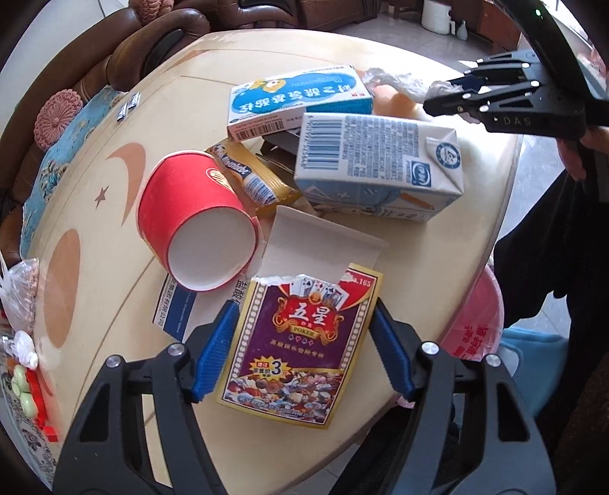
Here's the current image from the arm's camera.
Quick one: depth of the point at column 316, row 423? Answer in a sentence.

In this image, the depth of the point at column 316, row 423 is roughly 9 centimetres.

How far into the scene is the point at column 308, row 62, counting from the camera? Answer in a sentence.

Looking through the camera, the point at column 308, row 62 is about 25 centimetres away.

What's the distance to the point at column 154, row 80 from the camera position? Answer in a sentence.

The point at column 154, row 80 sits 36 centimetres from the camera.

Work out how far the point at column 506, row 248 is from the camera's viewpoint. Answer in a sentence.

From the viewpoint of this photo, the point at column 506, row 248 is 37 centimetres away.

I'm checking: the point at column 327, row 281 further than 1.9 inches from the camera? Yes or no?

yes

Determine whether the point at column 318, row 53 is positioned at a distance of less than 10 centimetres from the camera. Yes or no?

no

